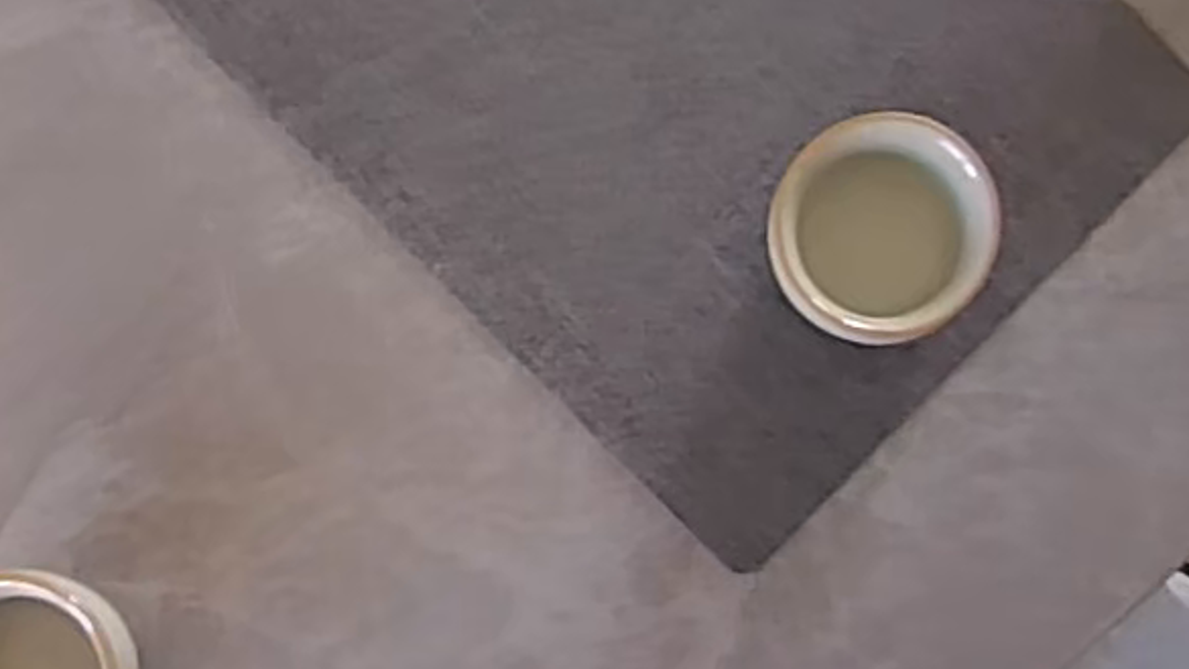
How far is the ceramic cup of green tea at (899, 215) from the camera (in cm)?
36.4
